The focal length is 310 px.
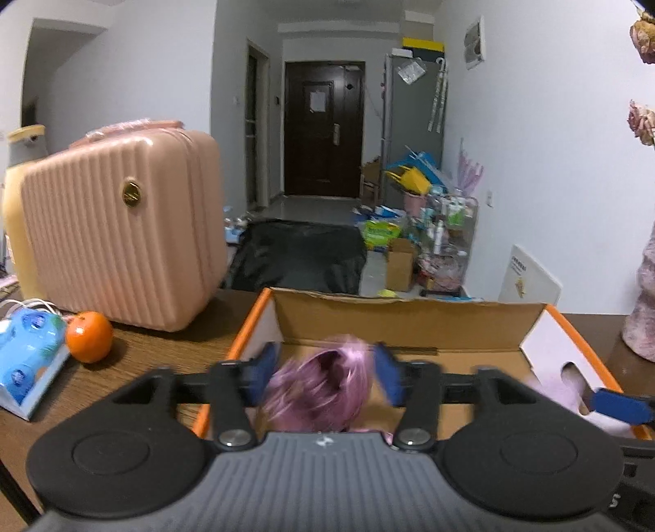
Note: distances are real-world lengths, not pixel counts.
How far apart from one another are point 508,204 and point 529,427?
1545 mm

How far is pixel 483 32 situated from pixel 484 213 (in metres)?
1.192

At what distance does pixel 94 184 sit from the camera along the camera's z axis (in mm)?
251

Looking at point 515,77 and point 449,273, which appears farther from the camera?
point 449,273

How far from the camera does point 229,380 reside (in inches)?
3.45

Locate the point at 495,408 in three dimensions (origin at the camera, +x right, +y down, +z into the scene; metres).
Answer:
(0.045, 0.036, 0.066)

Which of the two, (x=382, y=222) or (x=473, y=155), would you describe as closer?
(x=473, y=155)

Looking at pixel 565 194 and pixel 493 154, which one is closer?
pixel 565 194

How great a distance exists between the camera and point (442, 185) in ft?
6.674

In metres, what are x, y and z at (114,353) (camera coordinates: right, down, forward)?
(-0.256, 0.098, 0.298)

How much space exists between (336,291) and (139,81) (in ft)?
8.842

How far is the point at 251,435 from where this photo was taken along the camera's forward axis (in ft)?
0.200

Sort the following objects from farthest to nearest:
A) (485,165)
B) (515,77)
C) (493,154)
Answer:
(485,165)
(493,154)
(515,77)

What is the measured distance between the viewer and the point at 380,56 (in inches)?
139.91

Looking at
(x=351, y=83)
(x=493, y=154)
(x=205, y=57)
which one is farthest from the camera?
(x=351, y=83)

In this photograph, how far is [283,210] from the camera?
388.5cm

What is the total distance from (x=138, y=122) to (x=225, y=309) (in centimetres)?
28.3

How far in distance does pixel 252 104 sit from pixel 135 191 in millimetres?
3698

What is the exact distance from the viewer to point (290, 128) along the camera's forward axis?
13.781ft

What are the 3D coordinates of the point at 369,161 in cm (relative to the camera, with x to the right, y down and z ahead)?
(63.9, -166.5, 432.0)

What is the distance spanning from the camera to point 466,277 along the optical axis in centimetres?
186.2

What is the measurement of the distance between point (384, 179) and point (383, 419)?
8.663 feet

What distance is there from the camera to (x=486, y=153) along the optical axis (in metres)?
1.534
